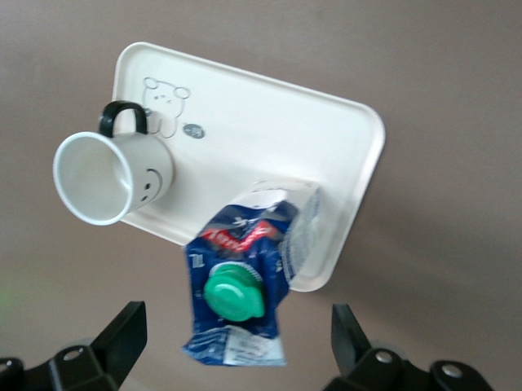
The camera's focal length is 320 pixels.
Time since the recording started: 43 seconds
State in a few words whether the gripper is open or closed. The gripper is open.
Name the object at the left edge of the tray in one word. Mug
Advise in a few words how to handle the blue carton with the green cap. Grip gently, avoid squeezing it.
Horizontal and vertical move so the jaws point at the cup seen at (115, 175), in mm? 165 mm left; 60 mm up.
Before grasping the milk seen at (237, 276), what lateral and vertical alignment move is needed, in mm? 3 mm left; 15 mm up.
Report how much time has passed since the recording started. 43 seconds have passed since the recording started.
